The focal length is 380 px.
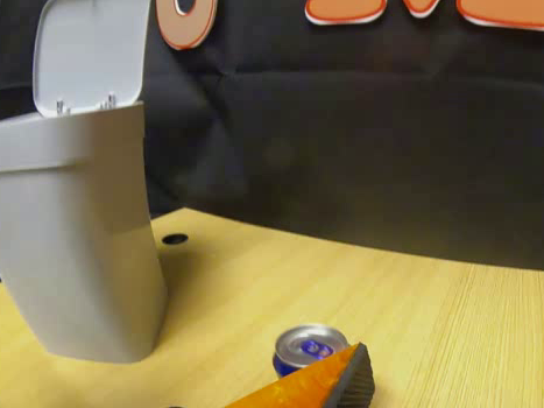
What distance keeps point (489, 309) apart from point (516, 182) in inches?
7.43

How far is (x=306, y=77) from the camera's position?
0.504m

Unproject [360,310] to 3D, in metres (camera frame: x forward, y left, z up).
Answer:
(0.424, -0.097, -0.145)

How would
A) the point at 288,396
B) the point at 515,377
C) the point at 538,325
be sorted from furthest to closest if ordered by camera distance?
1. the point at 538,325
2. the point at 515,377
3. the point at 288,396

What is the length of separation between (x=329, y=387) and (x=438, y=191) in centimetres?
41.4

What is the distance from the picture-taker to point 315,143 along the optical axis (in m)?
0.547

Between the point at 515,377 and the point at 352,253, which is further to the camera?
the point at 352,253

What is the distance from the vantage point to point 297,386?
0.396 feet

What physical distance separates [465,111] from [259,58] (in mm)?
326

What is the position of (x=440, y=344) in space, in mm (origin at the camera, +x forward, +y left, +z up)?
(339, -162, -173)

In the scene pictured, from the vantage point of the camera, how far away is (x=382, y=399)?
28.6 centimetres

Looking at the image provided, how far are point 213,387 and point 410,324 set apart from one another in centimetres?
23.3

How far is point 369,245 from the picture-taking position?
1.899 ft

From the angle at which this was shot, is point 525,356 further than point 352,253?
No

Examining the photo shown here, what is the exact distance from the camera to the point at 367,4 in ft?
1.314

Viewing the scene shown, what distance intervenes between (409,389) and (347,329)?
11.6 centimetres

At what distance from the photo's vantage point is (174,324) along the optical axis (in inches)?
17.14

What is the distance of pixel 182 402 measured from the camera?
0.309m

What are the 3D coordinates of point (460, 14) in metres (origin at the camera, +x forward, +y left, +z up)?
(0.337, -0.193, 0.252)

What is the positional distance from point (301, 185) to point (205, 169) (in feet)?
0.730

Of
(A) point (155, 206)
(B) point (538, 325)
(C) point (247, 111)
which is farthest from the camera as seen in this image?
(A) point (155, 206)

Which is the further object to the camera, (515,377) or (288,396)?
(515,377)

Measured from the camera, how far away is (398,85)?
0.425 metres
